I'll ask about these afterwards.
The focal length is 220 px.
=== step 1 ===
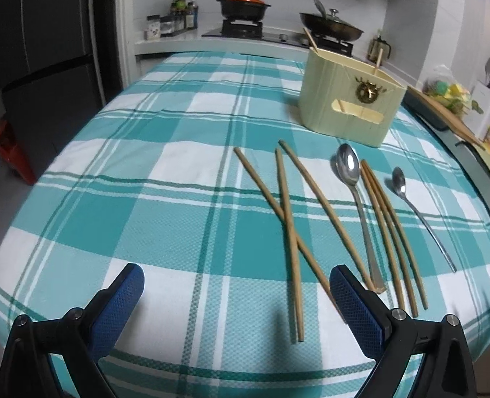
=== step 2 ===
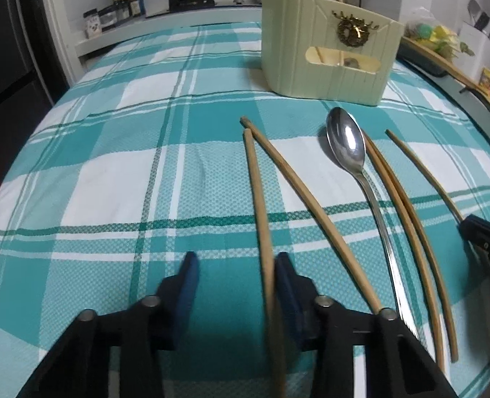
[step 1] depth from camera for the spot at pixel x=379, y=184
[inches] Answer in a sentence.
The camera depth at the spot at pixel x=379, y=184 is 10.5 inches.

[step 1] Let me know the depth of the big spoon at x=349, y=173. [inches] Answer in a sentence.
The big spoon at x=349, y=173 appears at a camera distance of 10.1 inches.

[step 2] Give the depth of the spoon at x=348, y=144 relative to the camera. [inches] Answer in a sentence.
The range from the camera to the spoon at x=348, y=144 is 6.4 inches.

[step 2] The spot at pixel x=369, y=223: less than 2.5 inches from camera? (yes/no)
no

